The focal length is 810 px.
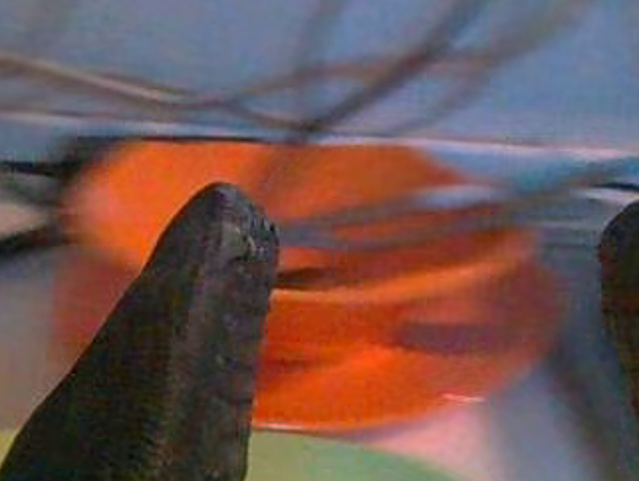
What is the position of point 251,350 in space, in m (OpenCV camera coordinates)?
(-0.007, 0.012, 0.090)

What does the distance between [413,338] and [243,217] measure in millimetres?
277

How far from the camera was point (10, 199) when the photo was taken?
0.493 meters

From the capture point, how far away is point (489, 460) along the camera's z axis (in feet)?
0.967

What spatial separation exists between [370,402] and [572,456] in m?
0.079

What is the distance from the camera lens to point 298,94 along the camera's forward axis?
0.523 m

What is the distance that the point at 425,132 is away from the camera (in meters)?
0.540

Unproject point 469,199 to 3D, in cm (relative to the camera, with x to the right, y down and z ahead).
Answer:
(7.1, -1.9, 37.3)

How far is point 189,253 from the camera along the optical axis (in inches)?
3.29

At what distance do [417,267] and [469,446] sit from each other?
0.090 metres

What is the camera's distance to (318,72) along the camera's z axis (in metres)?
0.519

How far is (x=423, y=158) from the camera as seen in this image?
0.421 metres

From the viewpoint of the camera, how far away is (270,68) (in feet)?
1.703

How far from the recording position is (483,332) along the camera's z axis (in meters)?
0.364

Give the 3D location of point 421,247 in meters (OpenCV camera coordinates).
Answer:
(0.047, 0.004, 0.368)

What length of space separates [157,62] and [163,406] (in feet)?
1.608

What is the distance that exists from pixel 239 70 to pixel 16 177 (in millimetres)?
155

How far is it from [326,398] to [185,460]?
10.05 inches
